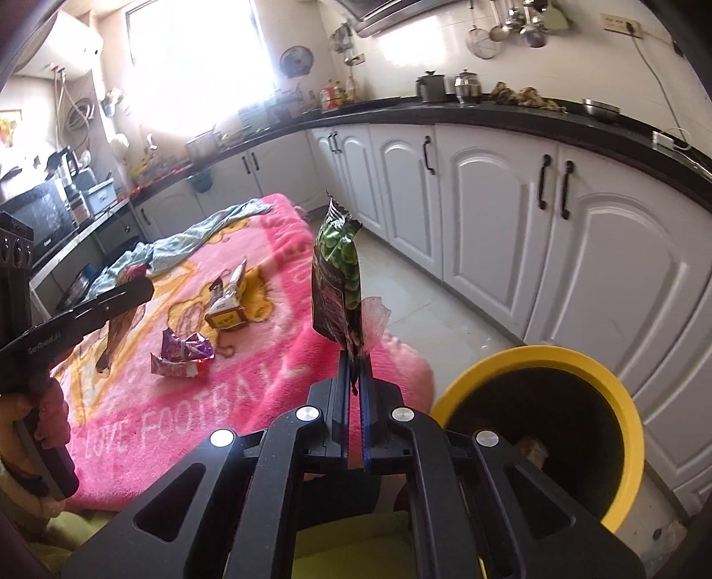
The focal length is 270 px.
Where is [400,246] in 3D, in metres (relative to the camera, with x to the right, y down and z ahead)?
(0.215, -0.217, 1.241)

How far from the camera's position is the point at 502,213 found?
23.88 inches

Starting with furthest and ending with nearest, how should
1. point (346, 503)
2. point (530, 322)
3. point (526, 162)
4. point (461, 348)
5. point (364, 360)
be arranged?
point (461, 348) > point (530, 322) > point (526, 162) > point (346, 503) > point (364, 360)

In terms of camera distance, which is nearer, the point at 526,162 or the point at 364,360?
the point at 364,360

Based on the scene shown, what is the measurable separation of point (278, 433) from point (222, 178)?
71.81 inches

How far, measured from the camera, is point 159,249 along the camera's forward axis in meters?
0.613

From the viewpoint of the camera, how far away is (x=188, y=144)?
1.353m

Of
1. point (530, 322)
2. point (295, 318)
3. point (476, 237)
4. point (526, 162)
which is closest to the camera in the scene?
point (295, 318)

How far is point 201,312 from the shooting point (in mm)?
391

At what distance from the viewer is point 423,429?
0.072m

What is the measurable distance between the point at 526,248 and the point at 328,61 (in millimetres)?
2291

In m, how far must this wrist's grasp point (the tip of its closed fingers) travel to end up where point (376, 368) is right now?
0.131

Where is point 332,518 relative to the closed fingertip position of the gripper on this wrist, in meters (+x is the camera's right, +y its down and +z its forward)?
(-0.024, 0.205, 0.089)

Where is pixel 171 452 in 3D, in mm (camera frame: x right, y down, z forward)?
(-196, 171, 207)

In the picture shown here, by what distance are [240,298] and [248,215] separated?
1.286 ft

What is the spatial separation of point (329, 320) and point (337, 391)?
0.032m

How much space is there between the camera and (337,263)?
94mm

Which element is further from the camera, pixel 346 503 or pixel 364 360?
pixel 346 503

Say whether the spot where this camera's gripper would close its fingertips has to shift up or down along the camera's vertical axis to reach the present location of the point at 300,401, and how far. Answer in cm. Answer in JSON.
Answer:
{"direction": "down", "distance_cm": 6.4}

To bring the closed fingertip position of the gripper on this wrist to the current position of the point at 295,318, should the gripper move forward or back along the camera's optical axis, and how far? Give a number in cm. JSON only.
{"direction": "forward", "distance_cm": 20.7}

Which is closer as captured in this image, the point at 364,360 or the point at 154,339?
the point at 364,360

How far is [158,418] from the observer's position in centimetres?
24.4

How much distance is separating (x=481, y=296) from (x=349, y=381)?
86.8cm

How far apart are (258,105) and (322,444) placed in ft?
7.934

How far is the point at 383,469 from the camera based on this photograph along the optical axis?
68mm

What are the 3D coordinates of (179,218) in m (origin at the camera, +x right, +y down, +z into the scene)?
(-1.143, -0.490, 1.474)

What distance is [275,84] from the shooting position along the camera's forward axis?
1.702 meters
